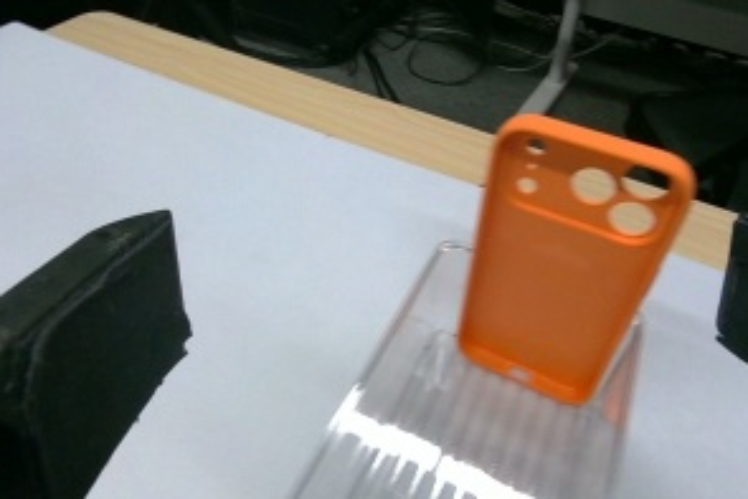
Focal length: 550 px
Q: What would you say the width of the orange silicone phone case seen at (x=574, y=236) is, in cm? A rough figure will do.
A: 7cm
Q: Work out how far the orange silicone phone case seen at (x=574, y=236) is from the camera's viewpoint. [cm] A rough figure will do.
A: 23cm
